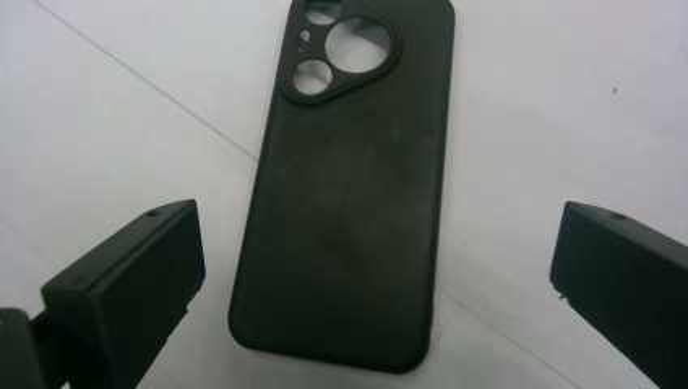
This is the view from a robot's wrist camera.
Which is at less depth: the phone case at (349,187) or the surface at (331,39)?
A) the surface at (331,39)
B) the phone case at (349,187)

B

What depth does the camera see the surface at (632,49) at?
A) 15.6 centimetres
B) 23.8 centimetres
C) 36.2 centimetres

A

Tell me how far it is between the phone case at (349,187) and the surface at (458,51).
A) 8.4 centimetres
B) 3.9 centimetres

A

does the camera sit more than 6 centimetres from the surface at (416,240)
A) No
B) Yes

B

Depth estimate for the surface at (132,235), please.
A) 2.1 centimetres
B) 7.2 centimetres
C) 3.9 centimetres
D) 13.3 centimetres

B

Guess how far the surface at (286,179) is from the lens.
A) 73.7 centimetres
B) 14.9 centimetres
C) 25.4 centimetres
D) 43.3 centimetres

B

Give me the direct distance from the surface at (416,240) to the surface at (331,39).
A) 6.9 centimetres
B) 10.5 centimetres
C) 4.6 centimetres
D) 15.8 centimetres

B

